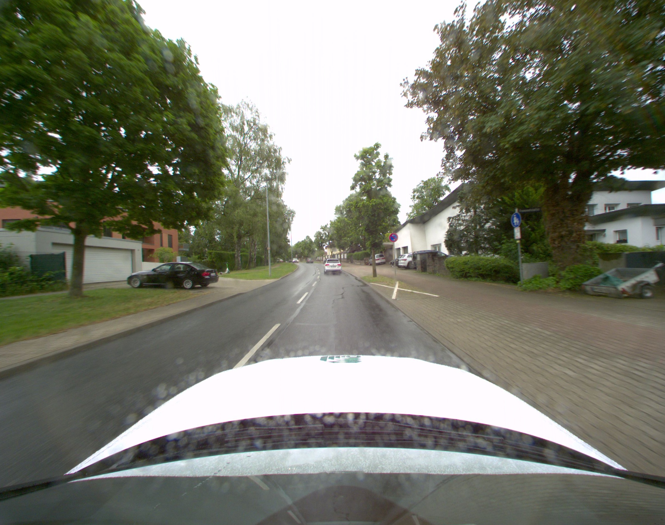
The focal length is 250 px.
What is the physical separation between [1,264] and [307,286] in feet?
47.5

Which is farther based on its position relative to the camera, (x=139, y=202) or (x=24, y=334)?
(x=139, y=202)

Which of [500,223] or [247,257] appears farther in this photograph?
[247,257]

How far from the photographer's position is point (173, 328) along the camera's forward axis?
5.83m

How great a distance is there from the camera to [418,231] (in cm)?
3136

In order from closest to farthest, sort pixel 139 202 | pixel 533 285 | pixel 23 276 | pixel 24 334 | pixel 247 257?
pixel 24 334
pixel 533 285
pixel 139 202
pixel 23 276
pixel 247 257

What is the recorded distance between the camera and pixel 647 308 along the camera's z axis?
5.78 m

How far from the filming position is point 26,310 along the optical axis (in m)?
6.95

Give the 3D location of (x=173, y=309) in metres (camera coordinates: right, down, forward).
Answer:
(-5.05, 1.46, 7.69)

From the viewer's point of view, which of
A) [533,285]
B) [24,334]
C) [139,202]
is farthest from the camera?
[139,202]

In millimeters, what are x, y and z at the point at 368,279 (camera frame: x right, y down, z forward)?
(2155, 1248, 17169)

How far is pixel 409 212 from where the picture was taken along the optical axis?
5799 cm

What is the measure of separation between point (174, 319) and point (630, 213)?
32567mm

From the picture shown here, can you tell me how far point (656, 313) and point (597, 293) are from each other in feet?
9.81

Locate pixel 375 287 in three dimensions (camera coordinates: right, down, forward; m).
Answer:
(2.04, 1.37, 13.04)

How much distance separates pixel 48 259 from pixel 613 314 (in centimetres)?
2135

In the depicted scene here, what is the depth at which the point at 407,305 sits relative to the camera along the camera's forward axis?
7.85 m

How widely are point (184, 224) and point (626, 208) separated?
1304 inches

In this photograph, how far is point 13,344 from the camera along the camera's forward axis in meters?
4.51

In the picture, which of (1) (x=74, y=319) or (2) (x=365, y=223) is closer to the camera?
(1) (x=74, y=319)

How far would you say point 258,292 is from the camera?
1216cm

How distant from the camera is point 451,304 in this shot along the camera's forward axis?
760 cm

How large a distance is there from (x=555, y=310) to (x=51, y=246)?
21951 mm
